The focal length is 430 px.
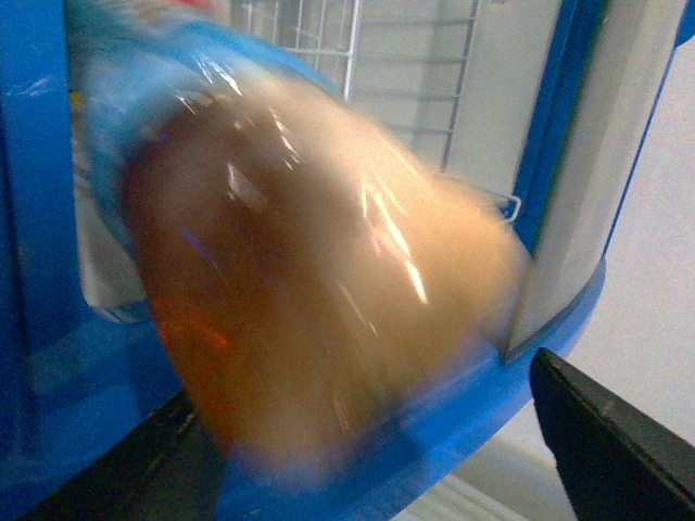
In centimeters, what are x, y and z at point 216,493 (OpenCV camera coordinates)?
(-2.7, 4.8, 9.0)

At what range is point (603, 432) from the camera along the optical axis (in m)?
0.076

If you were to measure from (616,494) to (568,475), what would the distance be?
14 millimetres

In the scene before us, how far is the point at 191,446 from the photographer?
0.078 meters

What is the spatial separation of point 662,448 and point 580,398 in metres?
0.015

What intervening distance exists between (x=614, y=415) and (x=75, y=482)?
90 millimetres

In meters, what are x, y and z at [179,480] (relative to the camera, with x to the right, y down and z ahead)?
(-0.029, 0.037, 0.074)

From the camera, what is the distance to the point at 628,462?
71 mm

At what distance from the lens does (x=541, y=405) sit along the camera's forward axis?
0.316ft

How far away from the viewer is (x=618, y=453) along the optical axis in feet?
0.239

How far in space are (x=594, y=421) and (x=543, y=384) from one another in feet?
0.051

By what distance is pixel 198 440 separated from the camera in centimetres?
7.9

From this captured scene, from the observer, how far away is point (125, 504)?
0.205ft

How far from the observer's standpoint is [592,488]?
0.266 ft

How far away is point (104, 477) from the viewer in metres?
0.066

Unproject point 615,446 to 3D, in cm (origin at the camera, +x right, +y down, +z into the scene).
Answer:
(4.6, 3.1, 7.4)
